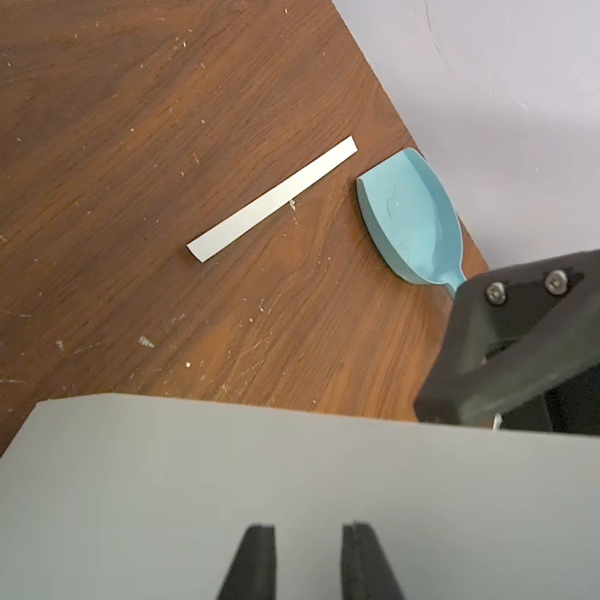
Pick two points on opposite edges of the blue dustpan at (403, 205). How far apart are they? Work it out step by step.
True size ≈ 13.6 cm
Opposite edges: (382, 162), (443, 284)
Size in pixels = sqrt((443 - 382)^2 + (284 - 162)^2) = 136 px
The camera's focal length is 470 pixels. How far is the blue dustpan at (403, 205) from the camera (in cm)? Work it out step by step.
Depth = focal length * true size / size in pixels = 470 * 13.6 / 136 = 47.0 cm
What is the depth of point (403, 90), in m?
0.572
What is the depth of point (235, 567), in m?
0.081
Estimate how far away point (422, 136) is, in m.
0.593
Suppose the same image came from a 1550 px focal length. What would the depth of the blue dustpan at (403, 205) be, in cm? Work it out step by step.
Depth = focal length * true size / size in pixels = 1550 * 13.6 / 136 = 155.0 cm
